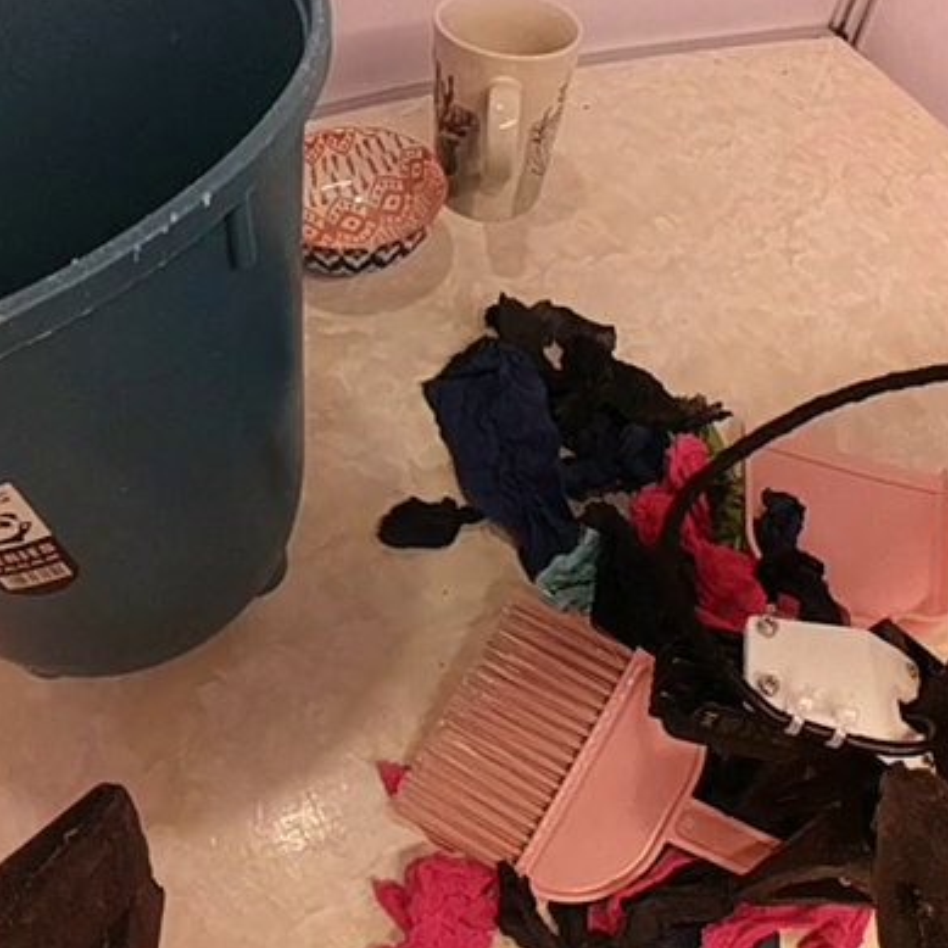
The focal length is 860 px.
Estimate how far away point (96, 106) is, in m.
0.325
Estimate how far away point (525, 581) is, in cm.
42.9
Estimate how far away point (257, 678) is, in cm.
38.2
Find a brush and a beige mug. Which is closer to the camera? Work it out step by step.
Brush: pixel (544, 773), depth: about 35.2 cm
Beige mug: pixel (486, 130), depth: about 50.8 cm
Comparison: 35.2 < 50.8
Closer to the camera: brush
